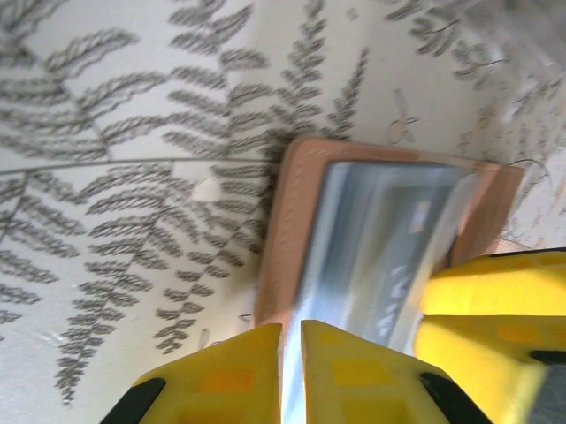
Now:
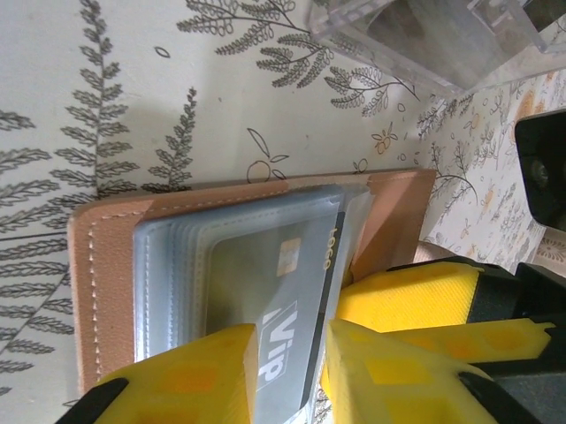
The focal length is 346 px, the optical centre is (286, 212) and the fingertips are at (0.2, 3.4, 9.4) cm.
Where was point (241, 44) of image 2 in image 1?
[402, 13]
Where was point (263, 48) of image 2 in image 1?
[416, 17]
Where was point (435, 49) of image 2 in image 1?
[553, 27]
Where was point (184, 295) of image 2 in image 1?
[353, 232]
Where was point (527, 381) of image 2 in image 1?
out of view
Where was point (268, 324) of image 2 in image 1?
[394, 278]
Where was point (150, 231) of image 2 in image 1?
[339, 171]
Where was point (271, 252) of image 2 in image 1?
[411, 209]
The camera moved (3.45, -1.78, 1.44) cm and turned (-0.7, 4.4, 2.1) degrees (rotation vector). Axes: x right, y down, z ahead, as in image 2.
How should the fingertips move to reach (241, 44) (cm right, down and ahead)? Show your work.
In image 1: (402, 13)
Lens distortion: small
Corrected for the turn = (402, 13) rotated by (0.7, -4.4, -2.1) degrees = (367, 8)
Parallax in x = 367 - 241 = 126 px
Pixels from centre = 367 - 286 = 81 px
Depth = (focal length * move right - pixels from centre * move ahead) / parallax = (346 * 3.45 - 81 * 1.44) / 126 = (1193.7 - 116.64) / 126 = 1077.06 / 126 = 8.5 cm
Right of the camera = (x - centre x) * depth / focal length = (241 - 286) * 8.5 / 346 = -1.1 cm
Down from the camera = (y - centre y) * depth / focal length = (44 - 212) * 8.5 / 346 = -4.1 cm
From the fingertips = (right, down, depth) - fingertips = (-1.1, -4.1, 8.5) - (0.2, 3.4, 9.4) = (-1.3, -7.5, -0.9) cm
Between the fingers? no
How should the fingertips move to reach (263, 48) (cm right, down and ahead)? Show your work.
In image 1: (416, 17)
Lens distortion: small
Corrected for the turn = (416, 17) rotated by (0.7, -4.4, -2.1) degrees = (380, 12)
Parallax in x = 380 - 263 = 117 px
Pixels from centre = 380 - 286 = 94 px
Depth = (focal length * move right - pixels from centre * move ahead) / parallax = (346 * 3.45 - 94 * 1.44) / 117 = (1193.7 - 135.36) / 117 = 1058.34 / 117 = 9.0 cm
Right of the camera = (x - centre x) * depth / focal length = (263 - 286) * 9.0 / 346 = -0.6 cm
Down from the camera = (y - centre y) * depth / focal length = (48 - 212) * 9.0 / 346 = -4.3 cm
From the fingertips = (right, down, depth) - fingertips = (-0.6, -4.3, 9.0) - (0.2, 3.4, 9.4) = (-0.8, -7.7, -0.4) cm
Between the fingers? no
